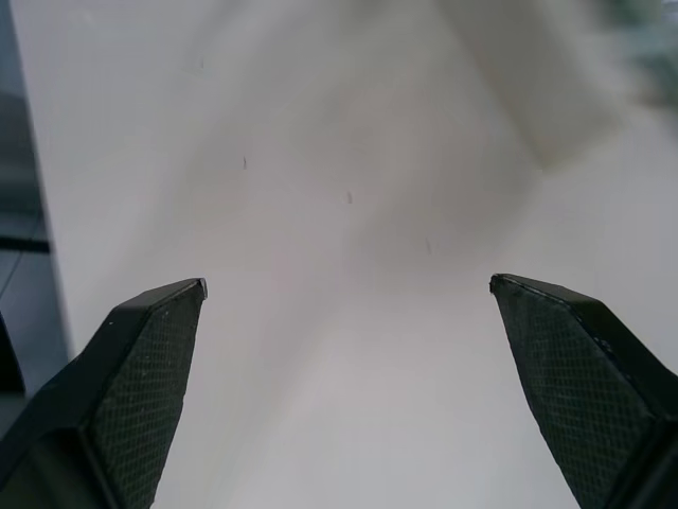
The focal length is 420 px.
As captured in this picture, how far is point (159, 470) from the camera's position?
3.02 inches

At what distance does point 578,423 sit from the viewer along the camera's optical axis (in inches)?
2.72

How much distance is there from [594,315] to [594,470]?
0.03 meters

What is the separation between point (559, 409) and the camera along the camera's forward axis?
7.4 cm

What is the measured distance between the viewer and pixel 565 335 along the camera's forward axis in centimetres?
7.3

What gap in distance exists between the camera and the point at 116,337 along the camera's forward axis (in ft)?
0.22

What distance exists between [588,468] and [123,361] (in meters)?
0.08

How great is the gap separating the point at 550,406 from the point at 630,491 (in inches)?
0.76

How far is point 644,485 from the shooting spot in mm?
58

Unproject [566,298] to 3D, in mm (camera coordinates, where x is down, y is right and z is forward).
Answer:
(8, 43, 76)

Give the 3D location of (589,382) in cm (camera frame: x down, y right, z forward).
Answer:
(2.0, 4.1, 6.6)

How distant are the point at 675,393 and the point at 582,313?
0.02 meters

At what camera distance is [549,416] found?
7.8cm

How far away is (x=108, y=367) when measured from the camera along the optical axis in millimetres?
61

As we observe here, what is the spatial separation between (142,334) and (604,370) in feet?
0.24

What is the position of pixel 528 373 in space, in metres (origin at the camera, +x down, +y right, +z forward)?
(0.025, 0.041, 0.086)

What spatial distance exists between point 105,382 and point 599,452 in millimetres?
75

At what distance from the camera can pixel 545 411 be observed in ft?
0.26
